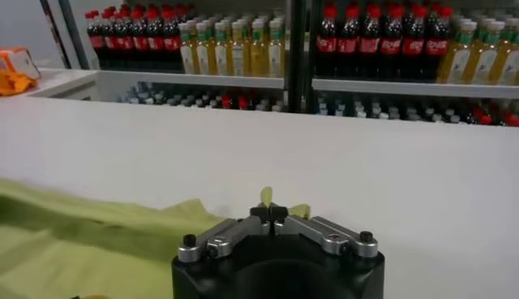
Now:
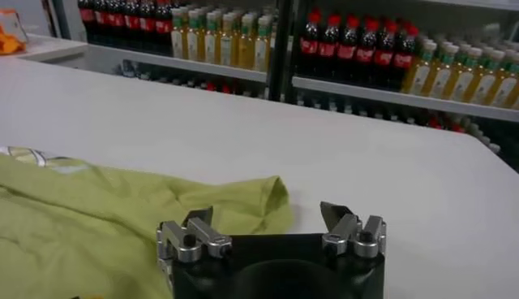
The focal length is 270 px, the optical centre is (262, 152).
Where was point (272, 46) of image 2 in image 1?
[287, 49]
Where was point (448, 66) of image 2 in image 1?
[492, 46]
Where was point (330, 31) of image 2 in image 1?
[349, 25]
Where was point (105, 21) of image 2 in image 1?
[114, 45]
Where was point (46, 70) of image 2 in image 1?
[54, 105]
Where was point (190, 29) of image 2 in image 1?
[199, 42]
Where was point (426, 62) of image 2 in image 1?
[465, 45]
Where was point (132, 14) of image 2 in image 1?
[140, 34]
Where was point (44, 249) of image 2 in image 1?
out of view
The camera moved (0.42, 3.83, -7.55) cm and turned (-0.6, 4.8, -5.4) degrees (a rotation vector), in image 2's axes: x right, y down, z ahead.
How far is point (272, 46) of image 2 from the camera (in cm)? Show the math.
In image 1: (287, 49)
Lens distortion: small
Without the rotation = (287, 49) rotated by (0.6, -4.8, 5.4) degrees = (274, 48)
Shift in x = 274 − 272 = 2 px, too small to triangulate
Estimated depth ≈ 95.7 cm
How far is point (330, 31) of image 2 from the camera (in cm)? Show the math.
In image 1: (349, 25)
Lens distortion: small
Without the rotation = (349, 25) rotated by (0.6, -4.8, 5.4) degrees = (336, 32)
Shift in x = 336 − 330 = 6 px, too small to triangulate
Estimated depth ≈ 100.1 cm
